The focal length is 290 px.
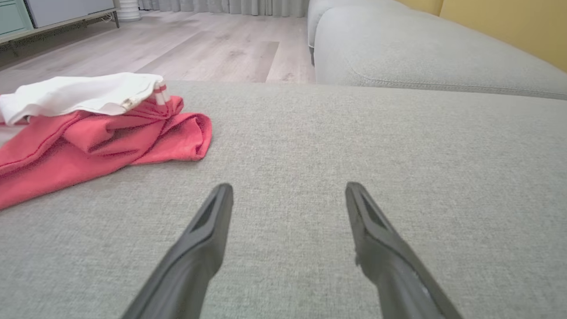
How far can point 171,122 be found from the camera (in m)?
0.26

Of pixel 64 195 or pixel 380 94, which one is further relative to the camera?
pixel 380 94

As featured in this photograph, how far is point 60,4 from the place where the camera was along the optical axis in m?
1.88

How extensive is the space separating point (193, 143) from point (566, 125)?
0.40 meters

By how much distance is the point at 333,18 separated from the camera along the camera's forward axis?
46.52 inches

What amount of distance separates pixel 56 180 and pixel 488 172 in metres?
0.33

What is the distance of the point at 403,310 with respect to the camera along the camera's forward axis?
0.205 ft

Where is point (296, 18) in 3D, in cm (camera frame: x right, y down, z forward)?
(15.3, -162.2, 331.9)

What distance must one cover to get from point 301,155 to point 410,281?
0.18 meters

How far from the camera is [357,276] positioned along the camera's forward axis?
154 mm

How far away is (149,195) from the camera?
0.668ft

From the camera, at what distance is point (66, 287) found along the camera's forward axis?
15.0 centimetres

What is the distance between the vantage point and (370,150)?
24.8 centimetres

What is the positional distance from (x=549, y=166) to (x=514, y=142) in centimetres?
4.0

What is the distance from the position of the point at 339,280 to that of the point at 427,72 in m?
0.56

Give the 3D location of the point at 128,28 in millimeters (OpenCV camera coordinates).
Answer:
(-1372, -1166, 2554)

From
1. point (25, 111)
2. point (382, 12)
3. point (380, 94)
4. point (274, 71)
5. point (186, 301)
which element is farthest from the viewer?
point (274, 71)

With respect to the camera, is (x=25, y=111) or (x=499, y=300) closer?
(x=499, y=300)

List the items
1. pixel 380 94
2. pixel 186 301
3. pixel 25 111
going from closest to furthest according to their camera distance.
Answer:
pixel 186 301 → pixel 25 111 → pixel 380 94

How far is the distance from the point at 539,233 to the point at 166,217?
0.24 m

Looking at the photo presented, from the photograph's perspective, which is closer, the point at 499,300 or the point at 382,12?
the point at 499,300

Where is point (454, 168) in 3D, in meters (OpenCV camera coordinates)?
(0.139, 0.007, 0.229)

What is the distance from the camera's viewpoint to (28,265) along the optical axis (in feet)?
0.53
